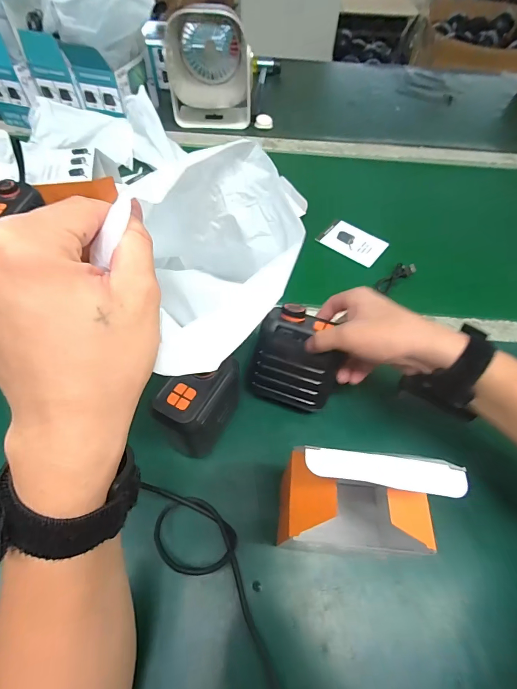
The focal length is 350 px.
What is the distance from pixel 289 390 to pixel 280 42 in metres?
2.473

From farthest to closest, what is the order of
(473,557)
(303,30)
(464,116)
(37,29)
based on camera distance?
(303,30) → (464,116) → (37,29) → (473,557)

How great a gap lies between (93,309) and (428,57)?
220.0 cm

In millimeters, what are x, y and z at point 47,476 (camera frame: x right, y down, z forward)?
(-89, 56, 148)

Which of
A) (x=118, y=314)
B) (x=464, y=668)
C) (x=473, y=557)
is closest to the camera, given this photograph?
(x=118, y=314)

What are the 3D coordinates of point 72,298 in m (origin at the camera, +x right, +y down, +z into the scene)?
(-0.067, -0.017, 0.127)

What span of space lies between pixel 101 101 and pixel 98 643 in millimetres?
825

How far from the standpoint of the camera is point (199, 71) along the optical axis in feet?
2.411

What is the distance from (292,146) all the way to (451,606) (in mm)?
768

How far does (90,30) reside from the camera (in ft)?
1.894

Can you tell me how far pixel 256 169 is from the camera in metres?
0.165

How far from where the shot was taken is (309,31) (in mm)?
2008

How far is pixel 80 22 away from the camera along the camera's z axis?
0.569m

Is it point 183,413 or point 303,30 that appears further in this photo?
point 303,30

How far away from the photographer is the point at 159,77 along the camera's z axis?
828 mm

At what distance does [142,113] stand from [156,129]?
0.112ft

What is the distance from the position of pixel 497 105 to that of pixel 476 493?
3.372 ft

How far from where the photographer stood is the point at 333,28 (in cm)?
201.5

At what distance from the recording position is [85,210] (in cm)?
14.6

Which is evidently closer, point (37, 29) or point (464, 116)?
point (37, 29)

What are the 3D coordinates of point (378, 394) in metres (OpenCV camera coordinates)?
(0.135, 0.056, 0.395)

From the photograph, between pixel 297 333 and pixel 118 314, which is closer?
pixel 118 314

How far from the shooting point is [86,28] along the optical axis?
1.883 feet
